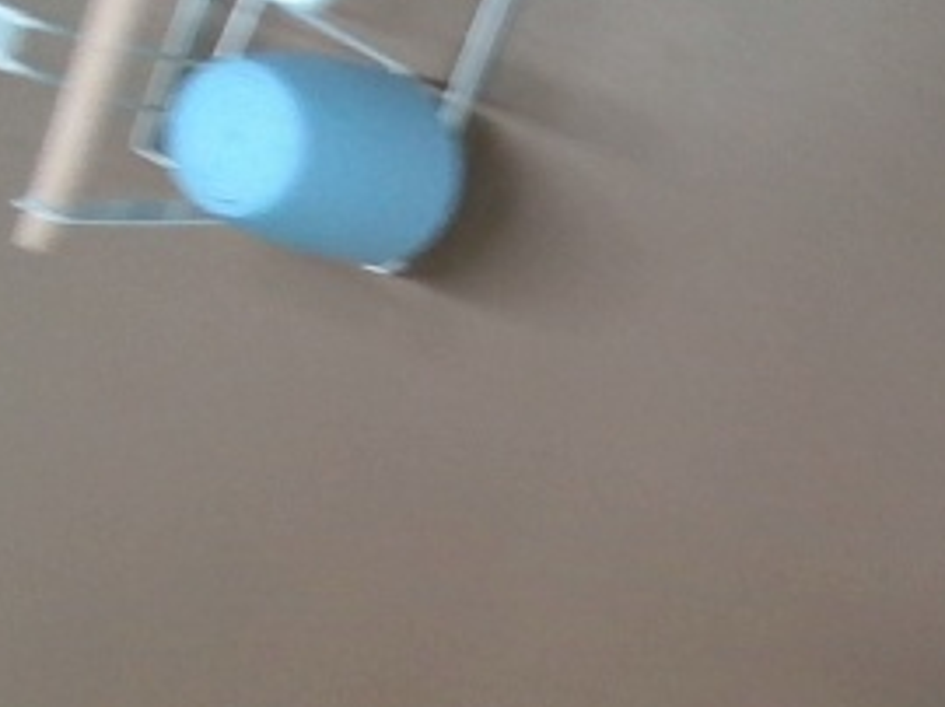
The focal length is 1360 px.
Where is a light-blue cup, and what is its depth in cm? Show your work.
Location: (327, 155)
Endpoints: (294, 246), (335, 61)
Apparent size = √((335 − 294)² + (246 − 61)²) = 189 px
Physical size ≈ 6.7 cm
Depth = focal length × physical size / apparent size = 1360 × 6.7 / 189 = 48.2 cm
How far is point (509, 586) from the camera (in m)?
0.63
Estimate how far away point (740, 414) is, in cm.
59.2
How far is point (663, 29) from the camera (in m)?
0.56
